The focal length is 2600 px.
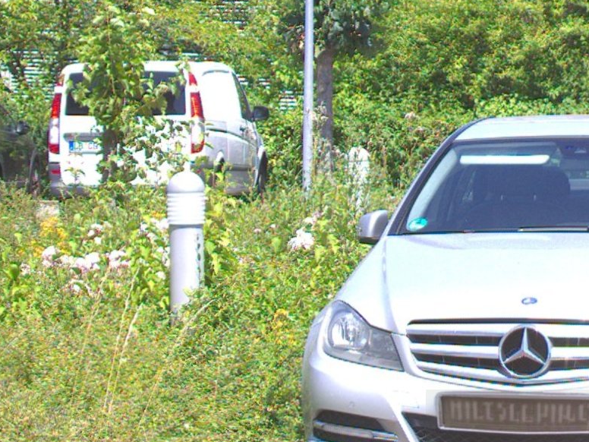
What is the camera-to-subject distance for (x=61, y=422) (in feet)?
27.1

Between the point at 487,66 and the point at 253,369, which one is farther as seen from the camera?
the point at 487,66

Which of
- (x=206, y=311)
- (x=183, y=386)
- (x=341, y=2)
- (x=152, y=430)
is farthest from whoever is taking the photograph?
(x=341, y=2)

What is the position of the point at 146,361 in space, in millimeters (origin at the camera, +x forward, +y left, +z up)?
(10118, 571, -539)

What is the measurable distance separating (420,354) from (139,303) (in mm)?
2779

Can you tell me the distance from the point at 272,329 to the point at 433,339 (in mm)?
2111

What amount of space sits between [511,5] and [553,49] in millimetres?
1048

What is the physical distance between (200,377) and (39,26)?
28.3 meters

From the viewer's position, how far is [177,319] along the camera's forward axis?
11.3 metres

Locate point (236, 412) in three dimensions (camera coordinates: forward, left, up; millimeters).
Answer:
(9540, 212, -694)

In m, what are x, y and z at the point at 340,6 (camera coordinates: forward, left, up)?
(31.15, -0.55, 2.55)

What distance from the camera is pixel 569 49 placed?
113ft

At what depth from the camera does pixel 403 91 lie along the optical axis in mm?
36334

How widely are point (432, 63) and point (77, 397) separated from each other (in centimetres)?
2649

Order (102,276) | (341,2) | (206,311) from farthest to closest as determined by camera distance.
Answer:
(341,2) → (102,276) → (206,311)

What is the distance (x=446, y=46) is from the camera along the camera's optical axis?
35.5m

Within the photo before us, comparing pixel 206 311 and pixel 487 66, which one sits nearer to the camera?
pixel 206 311

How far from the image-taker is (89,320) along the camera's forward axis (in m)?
11.1

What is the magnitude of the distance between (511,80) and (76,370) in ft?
83.7

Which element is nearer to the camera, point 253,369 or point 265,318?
point 253,369

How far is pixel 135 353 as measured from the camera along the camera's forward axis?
406 inches

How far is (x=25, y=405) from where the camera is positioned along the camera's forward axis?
8257mm

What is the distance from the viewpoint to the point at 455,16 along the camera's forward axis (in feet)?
116
